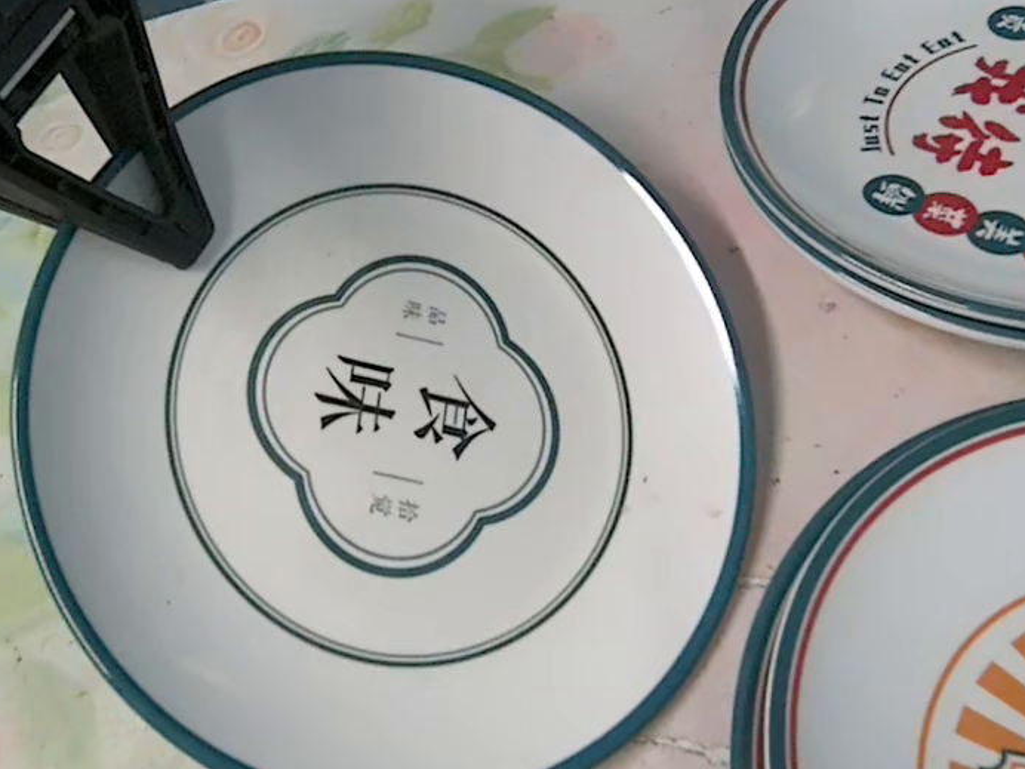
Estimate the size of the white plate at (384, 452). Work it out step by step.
Physical size ≈ 19.0 cm
Edge pixels: (140, 710), (634, 175)
Size in the image = √((634 - 140)² + (710 - 175)²) = 728 px
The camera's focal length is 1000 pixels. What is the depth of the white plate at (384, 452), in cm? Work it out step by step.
Distance = focal length · physical size / size in the image = 1000 · 19.0 / 728 = 26.1 cm
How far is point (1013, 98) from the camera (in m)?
0.344
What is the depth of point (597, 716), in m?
0.251
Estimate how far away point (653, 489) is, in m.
0.276
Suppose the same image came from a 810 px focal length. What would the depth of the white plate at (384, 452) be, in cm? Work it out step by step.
Distance = focal length · physical size / size in the image = 810 · 19.0 / 728 = 21.1 cm
